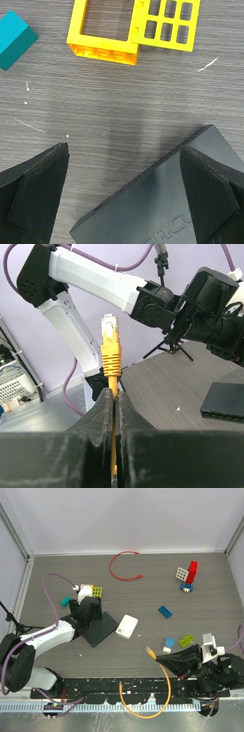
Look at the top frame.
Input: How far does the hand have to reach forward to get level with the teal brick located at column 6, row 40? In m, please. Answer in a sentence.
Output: The fingertips would draw even with the teal brick located at column 6, row 40 after a forward move of 0.108 meters.
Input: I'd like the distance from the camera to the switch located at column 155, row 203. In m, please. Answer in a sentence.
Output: The camera is separated from the switch located at column 155, row 203 by 0.188 meters.
